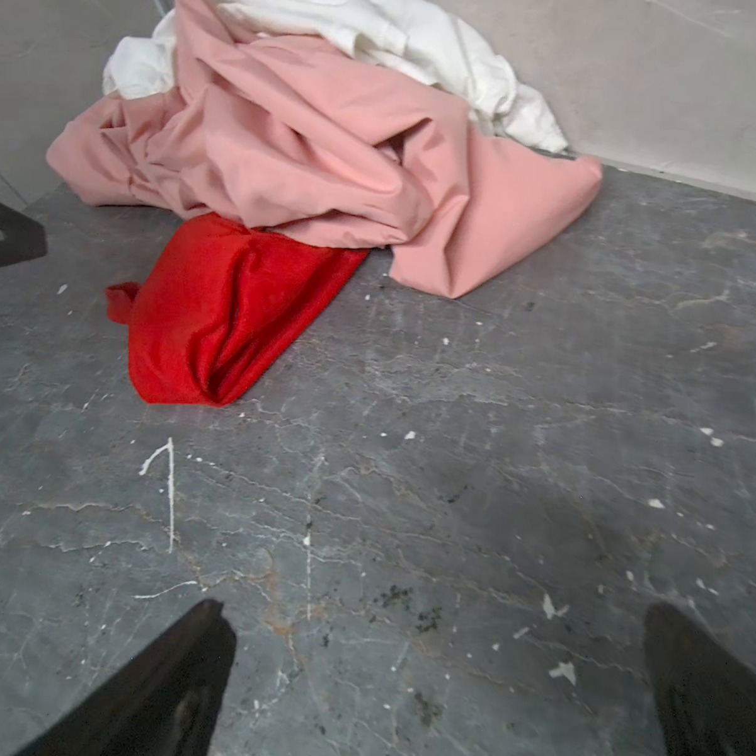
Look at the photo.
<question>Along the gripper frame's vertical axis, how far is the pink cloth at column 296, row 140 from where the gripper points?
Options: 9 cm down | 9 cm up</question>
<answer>9 cm up</answer>
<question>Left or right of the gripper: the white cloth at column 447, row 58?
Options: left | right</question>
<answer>right</answer>
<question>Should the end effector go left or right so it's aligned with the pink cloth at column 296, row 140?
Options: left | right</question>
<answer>left</answer>
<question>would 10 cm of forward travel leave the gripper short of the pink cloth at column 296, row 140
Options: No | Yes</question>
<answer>Yes</answer>
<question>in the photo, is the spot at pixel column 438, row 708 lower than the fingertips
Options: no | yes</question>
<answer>yes</answer>
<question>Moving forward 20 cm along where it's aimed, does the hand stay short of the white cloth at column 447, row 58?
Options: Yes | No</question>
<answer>Yes</answer>
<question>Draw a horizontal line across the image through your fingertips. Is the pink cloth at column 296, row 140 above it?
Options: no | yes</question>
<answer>yes</answer>
